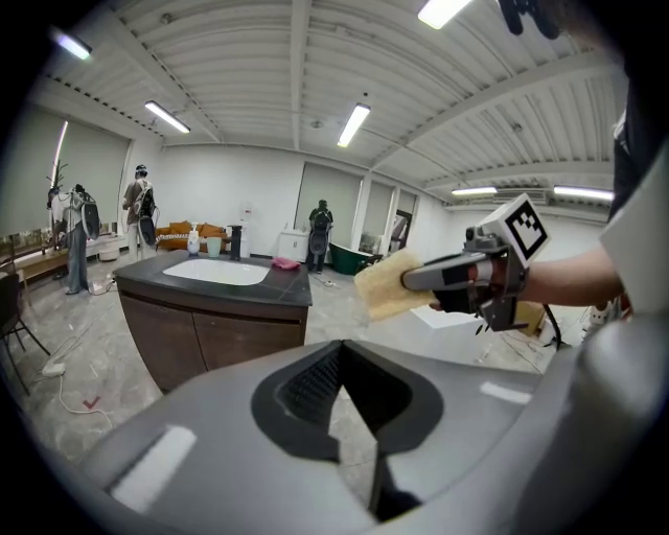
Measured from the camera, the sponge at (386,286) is 7.6 in away.
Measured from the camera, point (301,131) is 102.0 in away.
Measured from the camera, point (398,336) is 41.7 in away.
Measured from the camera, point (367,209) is 168.3 in away.
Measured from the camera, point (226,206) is 127.4 in away.
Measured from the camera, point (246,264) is 29.0 in away.
